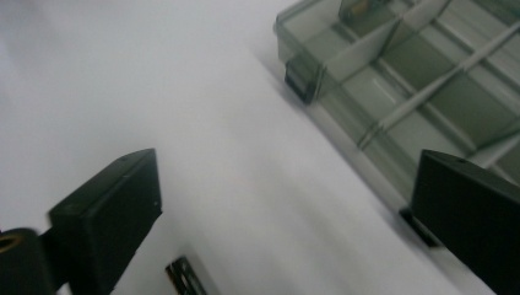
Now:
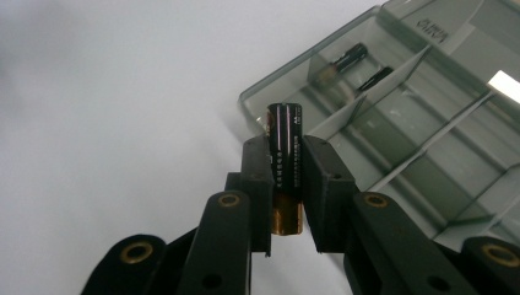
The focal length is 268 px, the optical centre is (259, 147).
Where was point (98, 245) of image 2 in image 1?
hidden
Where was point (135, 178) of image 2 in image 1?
[169, 105]
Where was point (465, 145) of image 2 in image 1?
[497, 78]
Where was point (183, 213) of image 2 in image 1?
[216, 136]
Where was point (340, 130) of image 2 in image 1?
[370, 64]
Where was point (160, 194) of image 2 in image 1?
[193, 119]
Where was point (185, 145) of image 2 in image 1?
[217, 76]
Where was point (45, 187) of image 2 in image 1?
[83, 112]
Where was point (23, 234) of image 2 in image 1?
[65, 152]
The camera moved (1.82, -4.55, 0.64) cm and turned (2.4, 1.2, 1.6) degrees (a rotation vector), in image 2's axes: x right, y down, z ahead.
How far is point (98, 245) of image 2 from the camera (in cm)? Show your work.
In image 1: hidden, so can't triangulate
Depth by eye ≈ 18.4 cm
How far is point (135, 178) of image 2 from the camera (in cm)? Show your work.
In image 1: (169, 105)
Lens distortion: small
Without the rotation = (169, 105) rotated by (-2.4, -1.2, -1.6) degrees = (162, 119)
Parallax in y = 119 - 178 = -59 px
Pixels from centre = 119 - 147 = -28 px
Depth = (focal length · move down - pixels from centre · move ahead) / parallax = (268 · (-4.55) - (-28) · 0.64) / (-59) = (-1219.4 - (-17.92)) / (-59) = -1201.48 / (-59) = 20.4 cm
